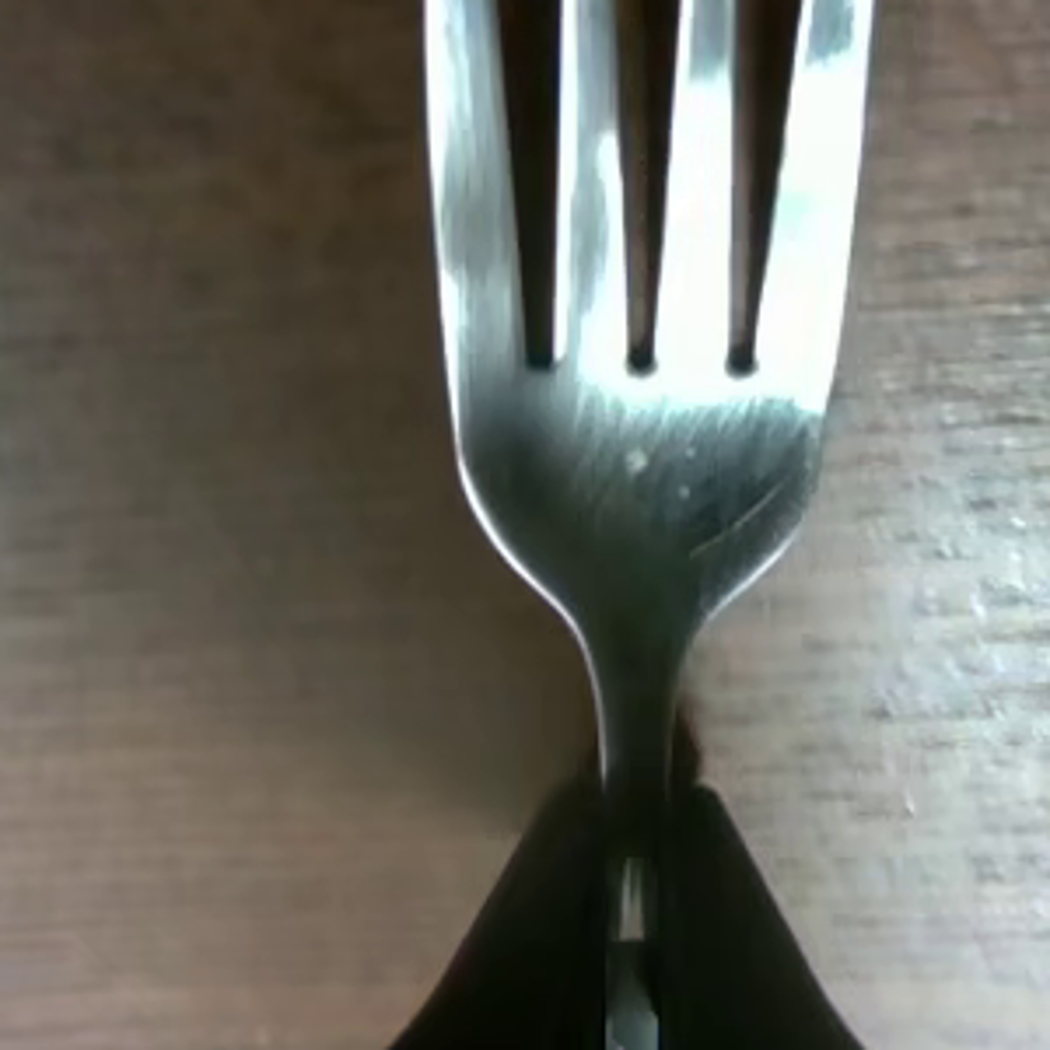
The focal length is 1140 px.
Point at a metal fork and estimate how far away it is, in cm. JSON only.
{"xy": [638, 463], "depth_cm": 7.9}
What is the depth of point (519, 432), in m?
0.078
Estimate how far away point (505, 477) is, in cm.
8.0
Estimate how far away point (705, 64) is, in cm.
6.6
